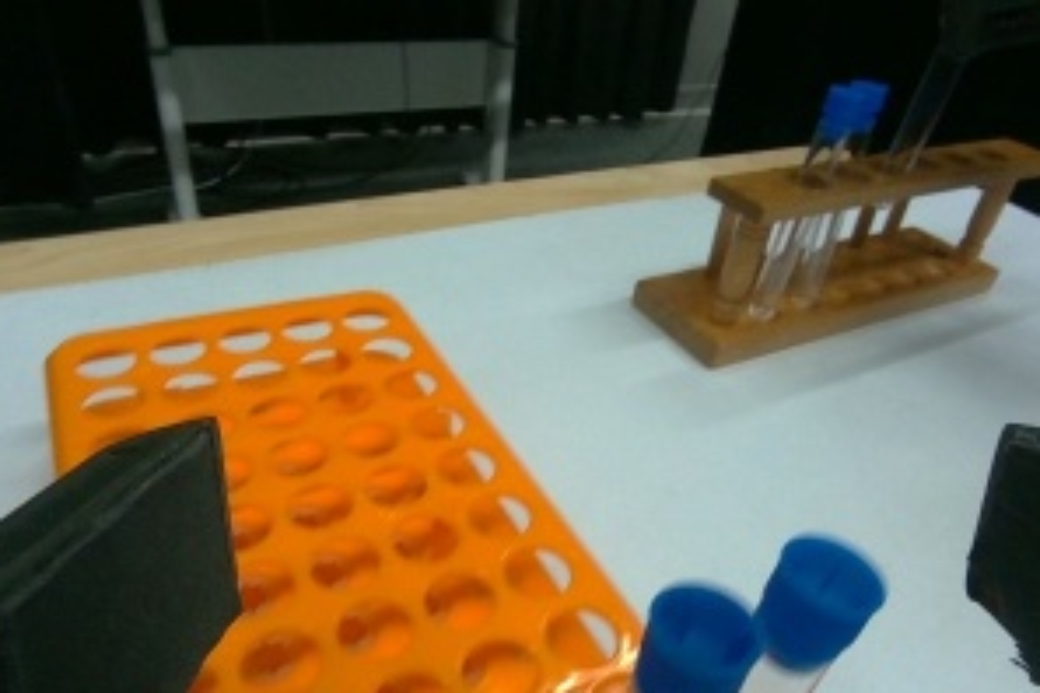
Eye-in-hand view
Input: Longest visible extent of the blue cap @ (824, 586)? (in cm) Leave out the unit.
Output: 2.2
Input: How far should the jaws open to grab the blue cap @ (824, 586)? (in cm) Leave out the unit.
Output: 1.5
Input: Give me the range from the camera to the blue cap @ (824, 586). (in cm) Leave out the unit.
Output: 11.6
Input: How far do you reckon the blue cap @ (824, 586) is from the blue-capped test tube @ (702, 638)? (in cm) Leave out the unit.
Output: 2.2
